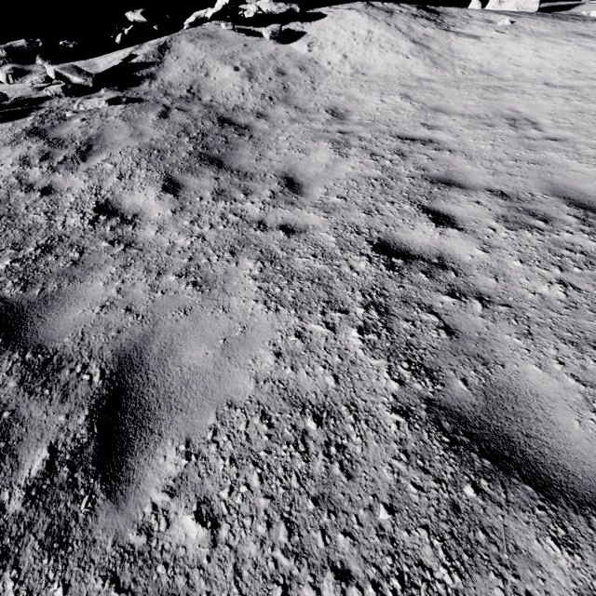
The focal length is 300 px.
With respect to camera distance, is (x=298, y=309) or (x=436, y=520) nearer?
(x=436, y=520)

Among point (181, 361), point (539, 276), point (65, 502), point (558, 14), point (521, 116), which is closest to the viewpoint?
point (65, 502)

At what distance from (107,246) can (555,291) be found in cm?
508

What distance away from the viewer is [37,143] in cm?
610

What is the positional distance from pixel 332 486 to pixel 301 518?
0.24 metres

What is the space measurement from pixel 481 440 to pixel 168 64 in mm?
12526

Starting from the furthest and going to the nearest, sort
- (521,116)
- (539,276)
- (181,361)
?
(521,116) > (539,276) > (181,361)

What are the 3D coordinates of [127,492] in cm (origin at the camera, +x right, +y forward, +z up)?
(-100, 174, -113)

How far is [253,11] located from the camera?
12648mm

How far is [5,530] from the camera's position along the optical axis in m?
1.62

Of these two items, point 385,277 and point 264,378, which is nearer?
point 264,378

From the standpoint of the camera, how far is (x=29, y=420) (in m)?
2.10

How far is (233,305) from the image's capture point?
2.93 m

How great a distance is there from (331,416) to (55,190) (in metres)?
5.68

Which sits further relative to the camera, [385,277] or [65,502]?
[385,277]

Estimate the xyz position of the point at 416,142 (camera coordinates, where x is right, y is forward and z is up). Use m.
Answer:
(2.44, 6.13, 3.21)

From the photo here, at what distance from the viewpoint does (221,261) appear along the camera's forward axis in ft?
11.6

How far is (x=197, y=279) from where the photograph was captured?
3.28 metres

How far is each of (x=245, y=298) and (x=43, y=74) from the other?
986cm

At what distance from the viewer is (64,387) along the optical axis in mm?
2289

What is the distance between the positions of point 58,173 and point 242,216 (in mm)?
3687

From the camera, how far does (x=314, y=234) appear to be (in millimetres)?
3859

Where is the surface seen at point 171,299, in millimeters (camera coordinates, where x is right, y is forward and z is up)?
(-1288, 3041, -14)
